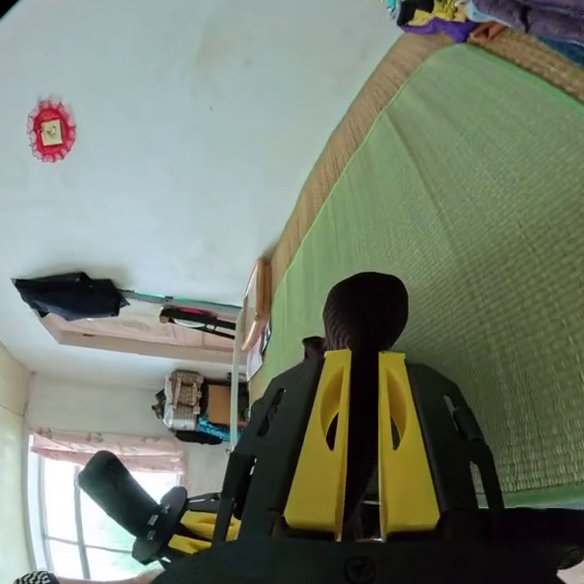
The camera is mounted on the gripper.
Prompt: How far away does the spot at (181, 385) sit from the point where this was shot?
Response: 4.04 m

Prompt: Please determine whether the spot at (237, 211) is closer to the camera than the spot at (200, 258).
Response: yes

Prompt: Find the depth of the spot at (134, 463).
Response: 4.17 m

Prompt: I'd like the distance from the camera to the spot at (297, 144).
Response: 1.38 m

